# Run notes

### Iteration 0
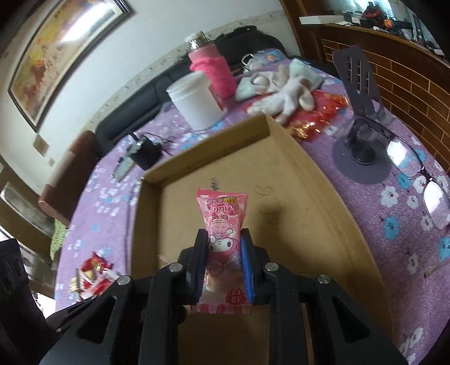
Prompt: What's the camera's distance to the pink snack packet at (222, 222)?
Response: 4.6 inches.

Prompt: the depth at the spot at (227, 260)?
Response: 4.1 inches.

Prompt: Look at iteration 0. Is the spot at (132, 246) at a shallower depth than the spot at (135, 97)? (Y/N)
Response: Y.

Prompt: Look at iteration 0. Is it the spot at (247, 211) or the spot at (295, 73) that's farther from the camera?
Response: The spot at (295, 73).


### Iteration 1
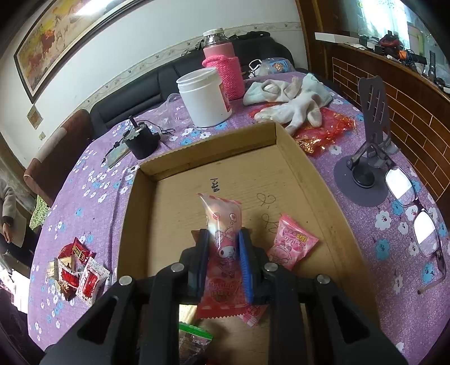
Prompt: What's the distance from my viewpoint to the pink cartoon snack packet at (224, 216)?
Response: 4.6 inches.

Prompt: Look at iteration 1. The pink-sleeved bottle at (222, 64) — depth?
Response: 12.1 inches.

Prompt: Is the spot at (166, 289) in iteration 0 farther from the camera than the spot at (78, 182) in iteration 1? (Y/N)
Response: N.

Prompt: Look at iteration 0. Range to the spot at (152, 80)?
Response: 46.0 inches.

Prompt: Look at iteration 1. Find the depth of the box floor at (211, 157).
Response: 9.4 inches.

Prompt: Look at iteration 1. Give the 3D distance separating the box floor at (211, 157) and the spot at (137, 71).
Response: 62.7 inches.

